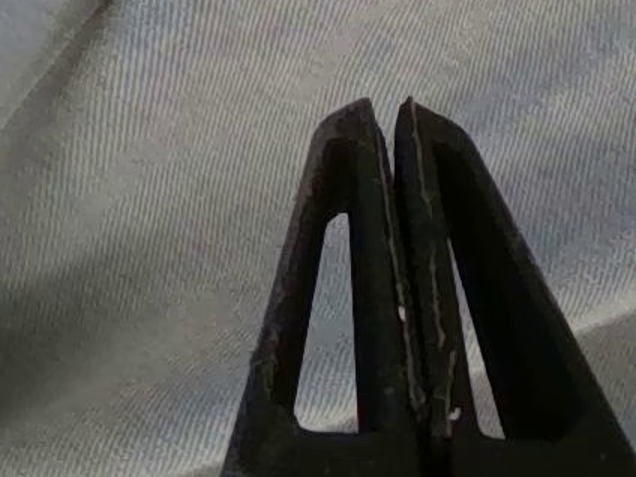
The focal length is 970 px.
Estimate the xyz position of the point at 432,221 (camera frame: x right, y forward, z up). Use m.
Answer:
(0.012, 0.103, 0.002)

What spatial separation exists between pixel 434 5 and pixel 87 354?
94 millimetres

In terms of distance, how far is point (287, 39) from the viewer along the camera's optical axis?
6.83 inches

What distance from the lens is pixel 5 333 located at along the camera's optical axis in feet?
0.611

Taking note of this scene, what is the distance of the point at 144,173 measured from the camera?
17.8 cm

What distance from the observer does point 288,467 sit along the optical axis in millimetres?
80

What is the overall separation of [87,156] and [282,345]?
0.313 ft

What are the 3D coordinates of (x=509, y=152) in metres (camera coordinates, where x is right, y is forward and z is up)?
(0.036, 0.181, 0.017)

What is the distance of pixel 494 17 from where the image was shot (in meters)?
0.177

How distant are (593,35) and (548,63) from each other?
10 millimetres

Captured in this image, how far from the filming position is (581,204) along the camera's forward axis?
184 mm

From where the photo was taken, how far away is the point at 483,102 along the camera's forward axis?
0.181m

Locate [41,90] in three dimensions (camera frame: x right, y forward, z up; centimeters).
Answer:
(-5.1, 17.4, 2.7)

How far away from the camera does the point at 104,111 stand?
174mm

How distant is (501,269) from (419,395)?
1.8 cm

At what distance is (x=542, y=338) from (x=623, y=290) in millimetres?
100

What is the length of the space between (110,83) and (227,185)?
0.029 meters

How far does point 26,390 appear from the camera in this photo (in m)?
0.189
